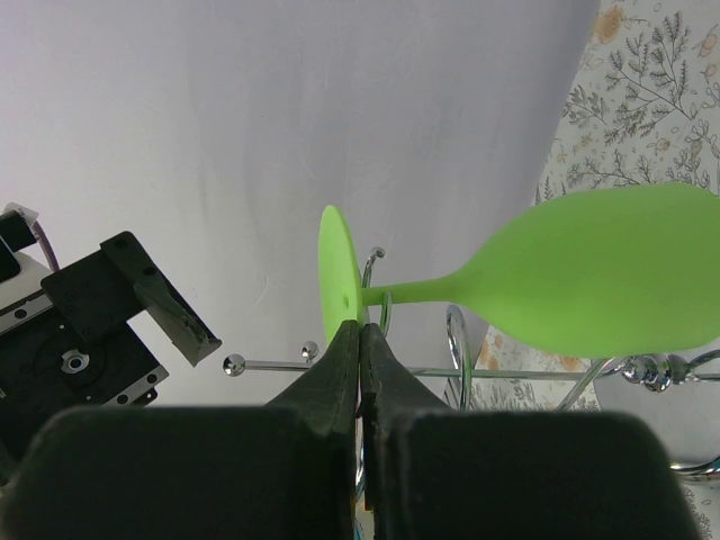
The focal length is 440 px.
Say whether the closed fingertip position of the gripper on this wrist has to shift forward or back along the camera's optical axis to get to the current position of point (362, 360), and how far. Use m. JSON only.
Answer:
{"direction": "back", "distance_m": 0.042}

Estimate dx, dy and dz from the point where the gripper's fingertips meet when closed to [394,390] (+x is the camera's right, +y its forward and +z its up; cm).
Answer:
(0.7, -6.4, -0.4)

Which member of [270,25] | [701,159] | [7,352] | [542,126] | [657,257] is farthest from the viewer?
[542,126]

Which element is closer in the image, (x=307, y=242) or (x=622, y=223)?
(x=622, y=223)

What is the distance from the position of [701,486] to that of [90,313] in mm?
413

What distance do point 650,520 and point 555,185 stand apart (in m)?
0.49

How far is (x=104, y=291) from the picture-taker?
0.28 metres

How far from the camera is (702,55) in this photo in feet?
0.99

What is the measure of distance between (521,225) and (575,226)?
0.02 m

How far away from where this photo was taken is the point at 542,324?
0.535 ft

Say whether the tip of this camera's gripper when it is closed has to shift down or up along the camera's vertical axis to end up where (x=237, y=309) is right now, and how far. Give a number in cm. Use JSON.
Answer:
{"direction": "down", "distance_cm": 3.2}

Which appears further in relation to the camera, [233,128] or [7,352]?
[233,128]

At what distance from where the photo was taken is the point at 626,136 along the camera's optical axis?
0.37 m

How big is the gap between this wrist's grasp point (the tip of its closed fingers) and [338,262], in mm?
32

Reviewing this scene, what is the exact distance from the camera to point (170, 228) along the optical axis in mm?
561

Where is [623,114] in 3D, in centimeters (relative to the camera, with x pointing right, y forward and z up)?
(22.4, 37.5, 13.9)

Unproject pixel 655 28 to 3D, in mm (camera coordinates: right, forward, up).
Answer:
(231, 345, 195)

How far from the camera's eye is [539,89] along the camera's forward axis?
0.50m

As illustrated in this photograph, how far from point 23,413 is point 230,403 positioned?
1.691 ft

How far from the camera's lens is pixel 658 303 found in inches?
6.10

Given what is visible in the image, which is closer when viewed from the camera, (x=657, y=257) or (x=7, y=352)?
(x=657, y=257)

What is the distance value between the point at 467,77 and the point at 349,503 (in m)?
0.52

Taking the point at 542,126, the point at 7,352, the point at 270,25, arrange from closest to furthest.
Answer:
the point at 7,352, the point at 270,25, the point at 542,126

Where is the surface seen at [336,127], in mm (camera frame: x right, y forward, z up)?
(-31, 512, 172)

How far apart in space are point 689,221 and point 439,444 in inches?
6.66

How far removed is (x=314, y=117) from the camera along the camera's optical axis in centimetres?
50.3

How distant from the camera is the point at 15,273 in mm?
276
